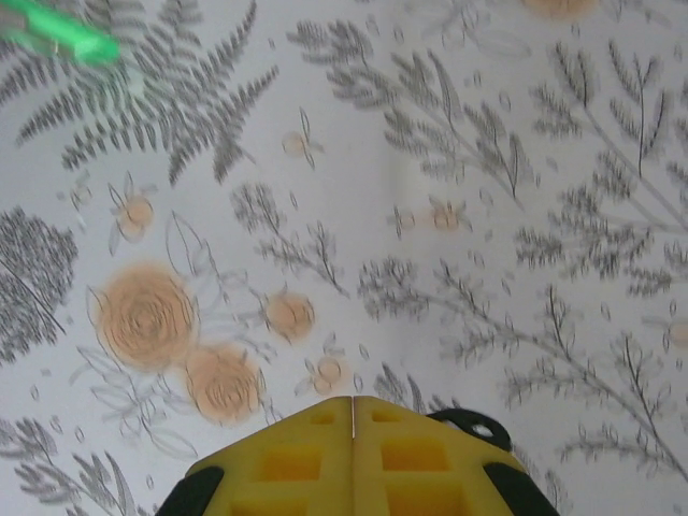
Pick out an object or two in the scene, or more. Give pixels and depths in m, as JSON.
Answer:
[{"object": "green-headed key", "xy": [59, 32], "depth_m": 0.151}]

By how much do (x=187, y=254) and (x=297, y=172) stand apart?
54 millimetres

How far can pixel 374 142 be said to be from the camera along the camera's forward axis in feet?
0.525

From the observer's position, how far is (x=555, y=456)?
155 millimetres

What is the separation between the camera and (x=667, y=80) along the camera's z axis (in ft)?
0.501

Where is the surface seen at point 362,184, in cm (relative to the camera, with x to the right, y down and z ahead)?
(0.6, -2.8, 16.0)

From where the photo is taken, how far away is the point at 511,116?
15.6cm

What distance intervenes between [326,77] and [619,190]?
118mm

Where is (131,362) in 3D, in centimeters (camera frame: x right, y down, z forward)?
(-8.6, 4.2, 16.6)

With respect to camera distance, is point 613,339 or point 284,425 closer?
point 284,425

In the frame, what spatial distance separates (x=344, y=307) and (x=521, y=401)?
0.075m

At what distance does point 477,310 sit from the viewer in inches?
6.19

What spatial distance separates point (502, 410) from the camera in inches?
6.16

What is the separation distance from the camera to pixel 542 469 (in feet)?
0.510

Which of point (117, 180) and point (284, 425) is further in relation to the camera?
point (117, 180)

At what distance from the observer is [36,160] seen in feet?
0.554

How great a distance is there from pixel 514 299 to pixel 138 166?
15.5cm

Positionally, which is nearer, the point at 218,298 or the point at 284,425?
the point at 284,425
